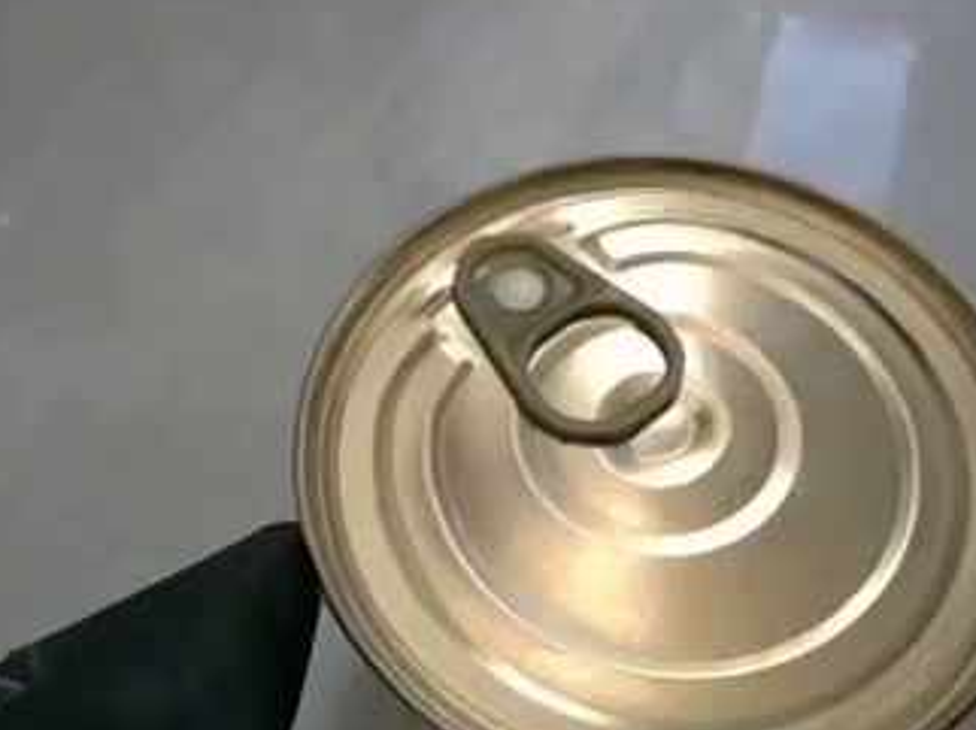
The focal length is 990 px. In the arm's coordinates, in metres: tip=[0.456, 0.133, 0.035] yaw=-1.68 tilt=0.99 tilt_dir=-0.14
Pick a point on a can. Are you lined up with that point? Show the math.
Can: at (671, 474)
Where the gripper would land if it went straight down: (702, 576)
Offset right in the image ≈ -0.005 m
Offset up in the image ≈ 0.007 m
Image right, in the arm's axes = (cos(yaw), sin(yaw)) = (cos(-1.68), sin(-1.68)) = (-0.109, -0.994)
Image up, in the arm's axes = (-sin(yaw), cos(yaw)) = (0.994, -0.109)
Move = offset right × image right + offset up × image up = -0.005 × (-0.109, -0.994) + 0.007 × (0.994, -0.109) = (0.008, 0.004) m
New position = tip + move = (0.456, 0.133) + (0.008, 0.004) = (0.464, 0.137) m
Length of the move = √(0.008² + 0.004²) = 0.009 m
Lined up (within 0.02 m)? 0.009 < 0.02, so yes
